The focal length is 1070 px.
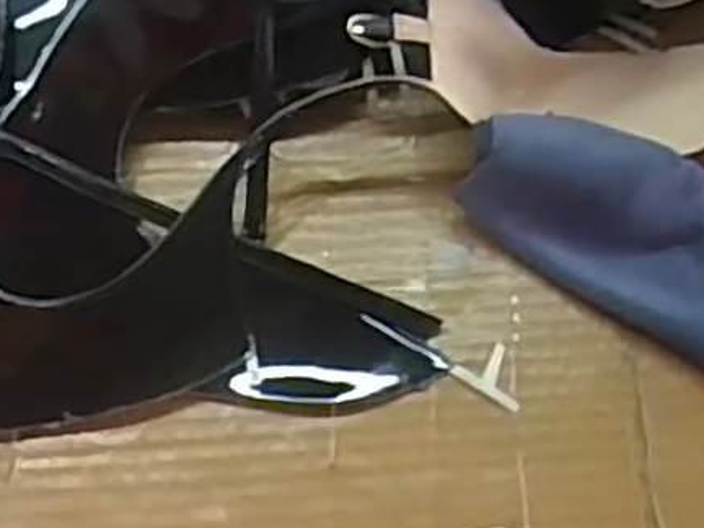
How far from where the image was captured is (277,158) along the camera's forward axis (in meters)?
0.47

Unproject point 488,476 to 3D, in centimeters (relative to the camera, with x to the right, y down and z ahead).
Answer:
(5.1, 7.9, 39.6)

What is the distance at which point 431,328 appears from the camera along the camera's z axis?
41.9 centimetres

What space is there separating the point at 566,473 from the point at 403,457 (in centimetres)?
6.1

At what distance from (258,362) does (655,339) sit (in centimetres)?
15.7

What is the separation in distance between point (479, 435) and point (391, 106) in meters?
0.15

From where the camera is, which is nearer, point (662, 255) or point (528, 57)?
point (662, 255)

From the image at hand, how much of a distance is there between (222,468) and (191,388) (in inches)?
1.31

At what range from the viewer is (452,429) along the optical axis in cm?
40.4

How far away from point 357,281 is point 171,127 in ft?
0.34

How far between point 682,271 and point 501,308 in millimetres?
74

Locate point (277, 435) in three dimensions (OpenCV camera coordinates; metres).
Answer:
(-0.028, 0.065, 0.406)

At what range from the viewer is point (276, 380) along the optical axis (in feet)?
1.35

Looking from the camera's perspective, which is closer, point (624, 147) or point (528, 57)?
point (624, 147)

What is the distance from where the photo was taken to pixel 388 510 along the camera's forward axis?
15.39 inches

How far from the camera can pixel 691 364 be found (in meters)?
0.42

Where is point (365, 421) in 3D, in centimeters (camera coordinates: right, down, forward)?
(0.5, 6.0, 40.7)

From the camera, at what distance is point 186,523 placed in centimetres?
39.0

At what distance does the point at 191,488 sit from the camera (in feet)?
1.30

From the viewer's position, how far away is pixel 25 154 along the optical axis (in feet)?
1.47

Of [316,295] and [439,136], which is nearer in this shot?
[316,295]
